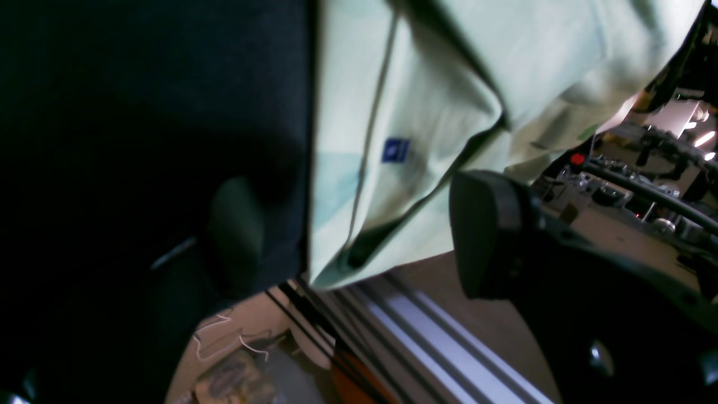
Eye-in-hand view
Query: Depth reading at the point at 245,101? Tell me briefly.
Result: Looks like 92 mm.
Query: How much distance separates the camera from the point at 286,81? Answer in a sentence.
Result: The depth is 95 mm.
Query: Give me the direct distance from the point at 286,81 to the point at 245,101. Tell me briefly.
Result: approx 14 mm
